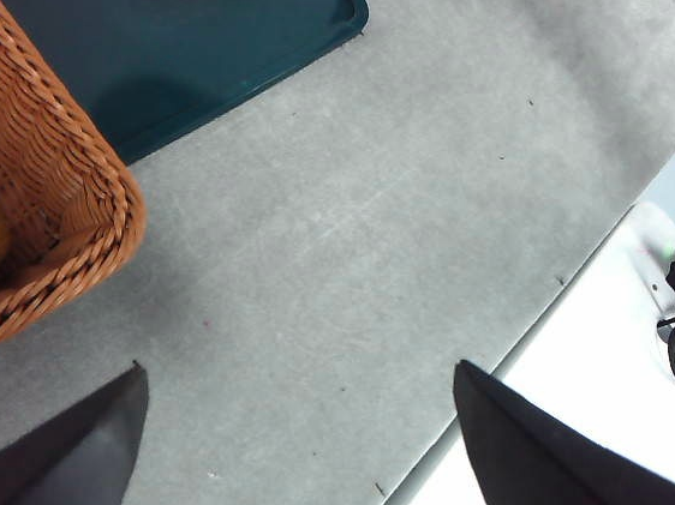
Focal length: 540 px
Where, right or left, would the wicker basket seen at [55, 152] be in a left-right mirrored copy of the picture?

right

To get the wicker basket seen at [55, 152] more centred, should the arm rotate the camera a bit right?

no

